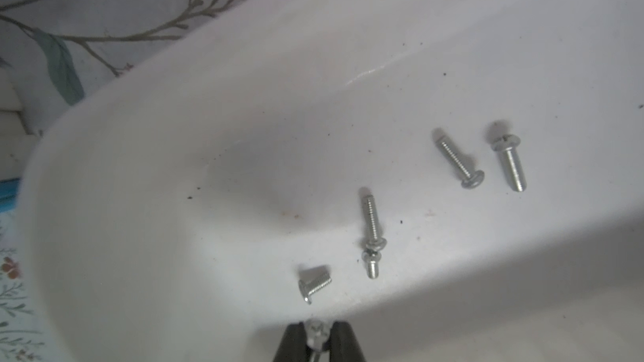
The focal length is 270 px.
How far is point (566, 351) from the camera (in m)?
0.12
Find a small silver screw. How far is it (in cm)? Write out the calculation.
Position in the image: (504, 145)
Opposite edges: (502, 136), (526, 187)
Apparent size = √((526 − 502)² + (187 − 136)²) = 56 px
Physical size ≈ 2.3 cm
Distance = focal length × physical size / apparent size = 270 × 2.3 / 56 = 11.1 cm
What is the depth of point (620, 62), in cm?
9.6
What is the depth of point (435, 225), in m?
0.12
